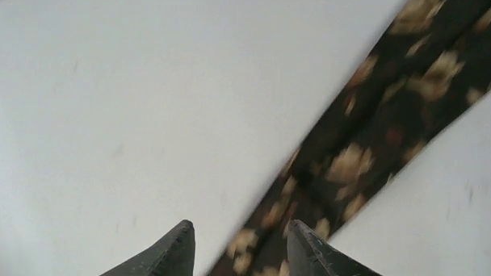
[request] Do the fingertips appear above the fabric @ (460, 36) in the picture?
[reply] no
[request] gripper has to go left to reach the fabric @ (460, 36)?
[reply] no
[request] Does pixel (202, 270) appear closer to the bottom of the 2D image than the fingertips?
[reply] yes
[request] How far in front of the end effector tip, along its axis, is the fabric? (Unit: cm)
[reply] 13.1 cm
